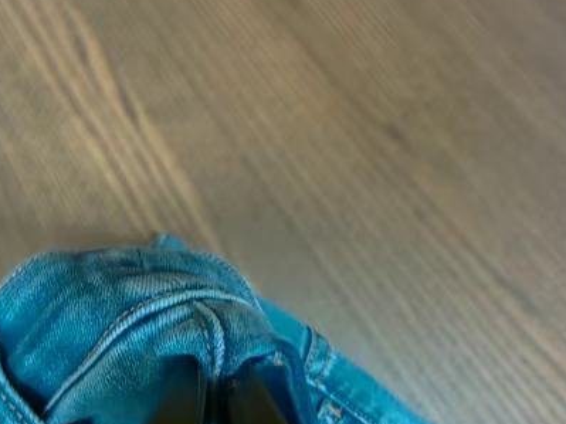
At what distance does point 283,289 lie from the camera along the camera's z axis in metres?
0.230

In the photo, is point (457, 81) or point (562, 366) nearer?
point (562, 366)

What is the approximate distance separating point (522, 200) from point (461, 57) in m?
0.097

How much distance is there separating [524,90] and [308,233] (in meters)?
0.173

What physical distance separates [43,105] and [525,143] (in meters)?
0.277

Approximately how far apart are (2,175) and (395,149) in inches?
8.32

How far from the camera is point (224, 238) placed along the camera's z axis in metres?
0.231

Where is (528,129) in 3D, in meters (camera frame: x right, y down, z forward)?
(0.145, -0.049, 0.298)

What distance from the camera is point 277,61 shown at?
273 millimetres

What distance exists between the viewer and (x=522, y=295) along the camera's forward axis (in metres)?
0.260

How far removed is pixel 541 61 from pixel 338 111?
0.146 m

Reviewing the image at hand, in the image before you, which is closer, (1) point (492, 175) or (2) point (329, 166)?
(2) point (329, 166)

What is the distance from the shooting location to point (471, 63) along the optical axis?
305mm

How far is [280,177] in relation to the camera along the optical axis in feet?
0.817

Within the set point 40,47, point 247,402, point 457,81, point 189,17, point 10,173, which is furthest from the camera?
point 457,81

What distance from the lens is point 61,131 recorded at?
0.229m

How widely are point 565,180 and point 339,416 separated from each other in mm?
193

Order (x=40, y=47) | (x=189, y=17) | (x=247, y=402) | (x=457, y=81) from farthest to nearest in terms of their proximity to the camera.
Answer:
(x=457, y=81), (x=189, y=17), (x=40, y=47), (x=247, y=402)

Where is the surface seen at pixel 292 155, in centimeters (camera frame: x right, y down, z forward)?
(0.4, -3.1, 25.5)

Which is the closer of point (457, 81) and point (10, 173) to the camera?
point (10, 173)

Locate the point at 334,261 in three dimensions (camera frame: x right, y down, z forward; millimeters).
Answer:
(25, 25, 241)

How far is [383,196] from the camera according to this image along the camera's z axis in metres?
0.260

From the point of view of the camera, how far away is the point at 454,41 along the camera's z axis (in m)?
0.308
